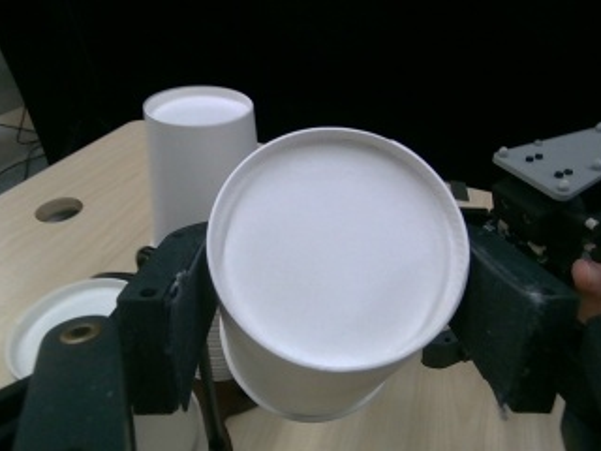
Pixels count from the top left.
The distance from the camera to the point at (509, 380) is 7.4 cm.
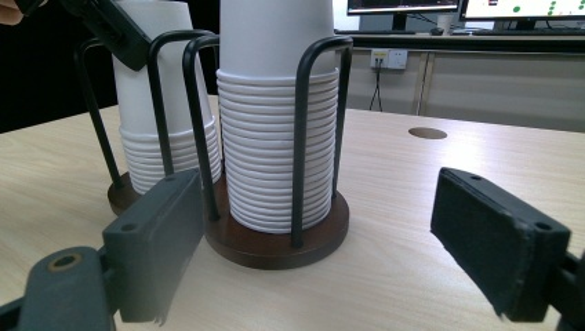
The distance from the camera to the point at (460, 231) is 7.1 cm.
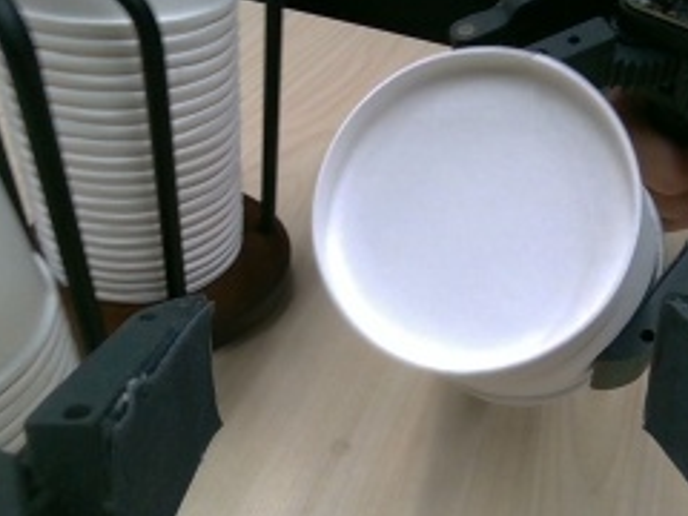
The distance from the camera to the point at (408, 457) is 19.9 cm.
